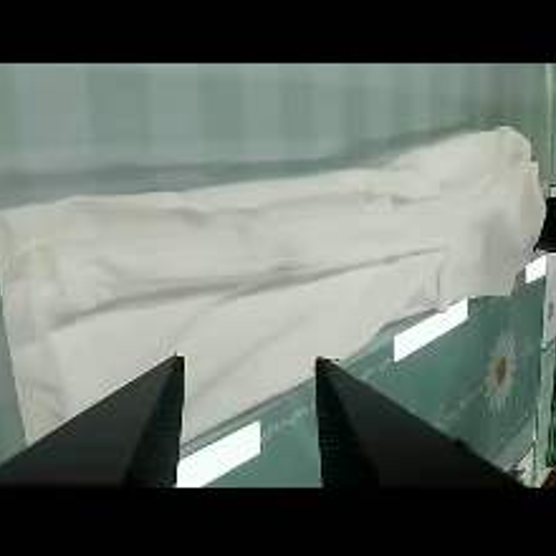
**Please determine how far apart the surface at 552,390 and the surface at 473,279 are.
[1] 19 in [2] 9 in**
1

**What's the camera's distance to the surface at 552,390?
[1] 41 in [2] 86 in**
1

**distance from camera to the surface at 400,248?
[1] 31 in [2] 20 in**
2

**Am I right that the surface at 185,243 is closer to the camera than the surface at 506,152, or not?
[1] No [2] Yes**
2

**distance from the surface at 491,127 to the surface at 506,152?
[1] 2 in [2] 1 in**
1

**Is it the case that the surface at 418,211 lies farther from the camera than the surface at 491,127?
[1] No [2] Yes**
1

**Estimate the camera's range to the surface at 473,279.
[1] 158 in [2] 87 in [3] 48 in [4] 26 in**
4

